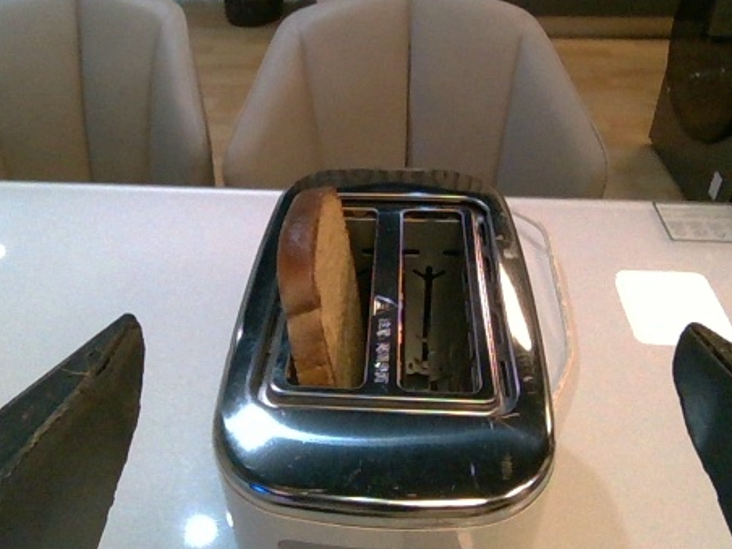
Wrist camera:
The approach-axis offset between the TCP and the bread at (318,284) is 17.1 cm.
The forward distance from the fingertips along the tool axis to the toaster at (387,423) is 11.6 cm.
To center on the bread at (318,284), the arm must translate left.
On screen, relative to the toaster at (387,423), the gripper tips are higher.
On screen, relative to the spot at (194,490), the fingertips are higher.
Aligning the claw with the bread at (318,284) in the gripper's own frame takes 2.6 cm left and 12.1 cm down.
